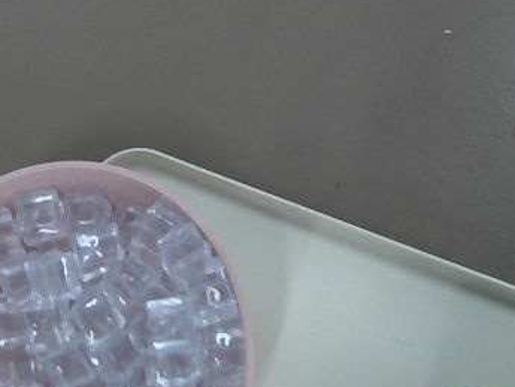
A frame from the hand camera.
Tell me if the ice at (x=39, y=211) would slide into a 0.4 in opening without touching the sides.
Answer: no
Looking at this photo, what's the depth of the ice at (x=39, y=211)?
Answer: Approximately 14.5 in.
